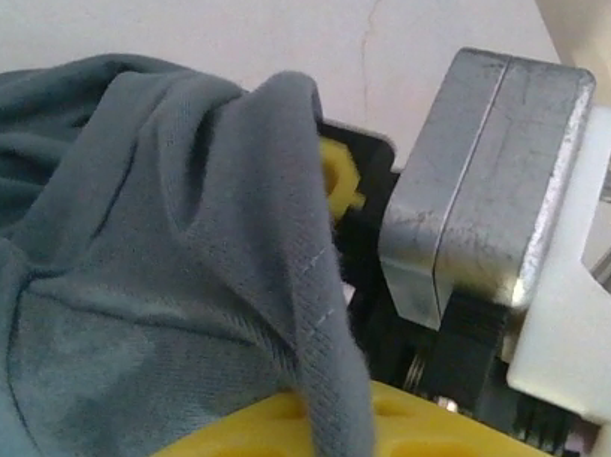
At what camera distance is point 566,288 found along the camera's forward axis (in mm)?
117

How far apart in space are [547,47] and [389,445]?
2.024 ft

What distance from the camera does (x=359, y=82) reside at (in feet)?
1.348

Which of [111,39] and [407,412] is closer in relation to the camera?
[407,412]

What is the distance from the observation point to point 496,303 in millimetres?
115

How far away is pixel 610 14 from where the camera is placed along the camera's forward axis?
610 mm

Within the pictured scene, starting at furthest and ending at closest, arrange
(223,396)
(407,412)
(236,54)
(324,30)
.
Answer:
(324,30) > (236,54) > (223,396) > (407,412)

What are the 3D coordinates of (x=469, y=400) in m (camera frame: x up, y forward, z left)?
(-0.030, 0.103, -0.029)

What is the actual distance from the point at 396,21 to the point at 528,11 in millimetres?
216

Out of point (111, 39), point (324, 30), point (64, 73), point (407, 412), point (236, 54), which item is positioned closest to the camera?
point (407, 412)

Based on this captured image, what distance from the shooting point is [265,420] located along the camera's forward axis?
0.260 ft

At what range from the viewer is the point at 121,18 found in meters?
0.311

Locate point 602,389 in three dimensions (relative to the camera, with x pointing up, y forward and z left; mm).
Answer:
(-31, 113, -58)

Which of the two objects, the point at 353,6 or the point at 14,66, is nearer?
the point at 14,66

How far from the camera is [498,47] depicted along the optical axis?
53.5cm

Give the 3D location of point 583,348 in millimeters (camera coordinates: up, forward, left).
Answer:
(-24, 114, -55)

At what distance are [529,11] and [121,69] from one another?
1.571ft

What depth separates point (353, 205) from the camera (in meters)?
0.147

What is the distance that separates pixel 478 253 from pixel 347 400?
5.4 cm

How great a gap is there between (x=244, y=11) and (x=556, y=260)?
11.65 inches

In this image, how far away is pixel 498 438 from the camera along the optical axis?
7.2 cm

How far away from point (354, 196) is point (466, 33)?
16.42 inches

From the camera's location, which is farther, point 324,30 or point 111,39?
point 324,30
